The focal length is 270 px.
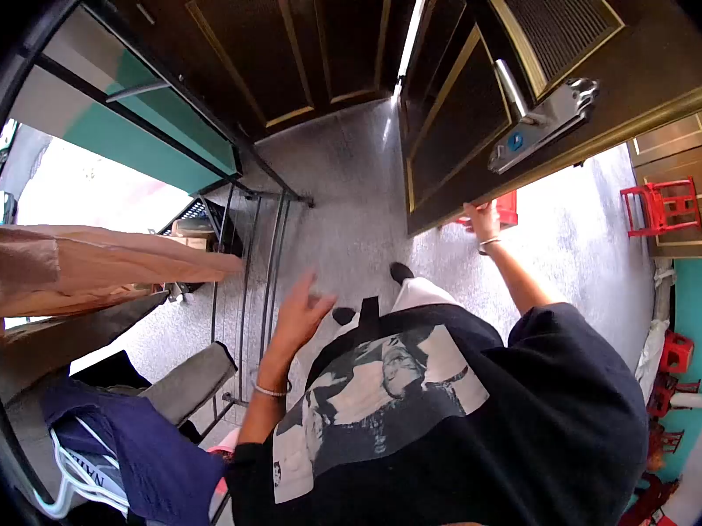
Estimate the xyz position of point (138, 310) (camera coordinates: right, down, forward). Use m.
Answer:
(-0.660, 0.136, 0.631)

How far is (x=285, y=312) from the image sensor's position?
15.12 inches

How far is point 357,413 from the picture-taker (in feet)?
0.720

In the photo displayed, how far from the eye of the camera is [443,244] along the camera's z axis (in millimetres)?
1364

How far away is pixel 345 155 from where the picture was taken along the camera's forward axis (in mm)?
1344

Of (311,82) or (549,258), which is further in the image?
(549,258)

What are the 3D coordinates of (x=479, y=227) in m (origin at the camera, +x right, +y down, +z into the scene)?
(0.254, -0.074, 0.491)

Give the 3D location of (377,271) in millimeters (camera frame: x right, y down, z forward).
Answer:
(137, 44, 1381)

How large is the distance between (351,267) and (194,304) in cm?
95.6

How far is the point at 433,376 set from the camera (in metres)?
0.209

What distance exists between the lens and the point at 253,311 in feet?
4.467

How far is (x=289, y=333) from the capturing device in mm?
361

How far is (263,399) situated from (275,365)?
58 mm

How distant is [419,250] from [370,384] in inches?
47.04

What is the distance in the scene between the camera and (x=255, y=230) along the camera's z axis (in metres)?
1.339

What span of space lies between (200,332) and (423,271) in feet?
4.373

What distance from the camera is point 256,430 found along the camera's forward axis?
32.0 centimetres

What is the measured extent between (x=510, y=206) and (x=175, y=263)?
3.958 ft

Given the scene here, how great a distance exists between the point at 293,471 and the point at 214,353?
67.3 centimetres
